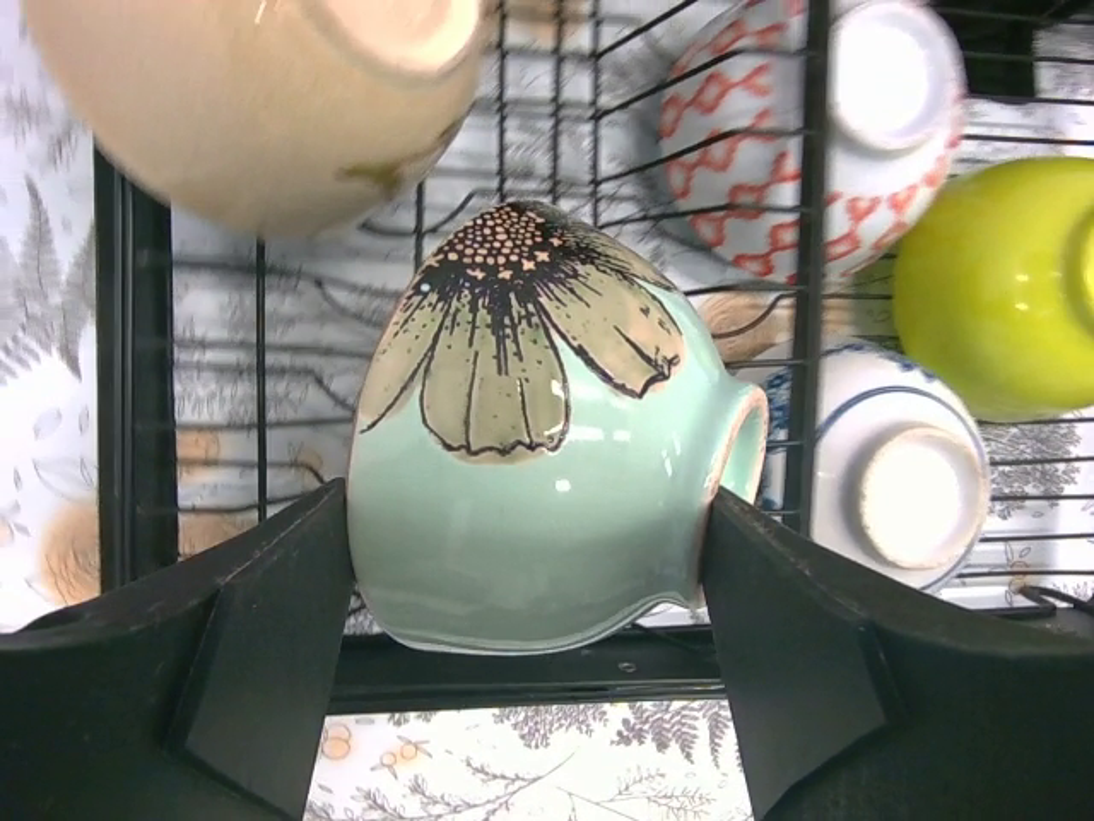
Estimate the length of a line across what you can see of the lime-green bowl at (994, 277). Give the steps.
Real size: about 10.3 cm
Opposite edges: (994, 166), (994, 421)
Size in pixels = 421 - 166 = 255 px
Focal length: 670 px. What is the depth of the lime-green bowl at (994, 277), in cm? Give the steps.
Distance from the camera = focal length * real size / size in pixels = 670 * 10.3 / 255 = 27.1 cm
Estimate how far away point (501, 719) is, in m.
0.286
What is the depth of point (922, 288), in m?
0.266
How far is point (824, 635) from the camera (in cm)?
8.2
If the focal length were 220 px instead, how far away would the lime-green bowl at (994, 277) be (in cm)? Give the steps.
Distance from the camera = focal length * real size / size in pixels = 220 * 10.3 / 255 = 8.9 cm
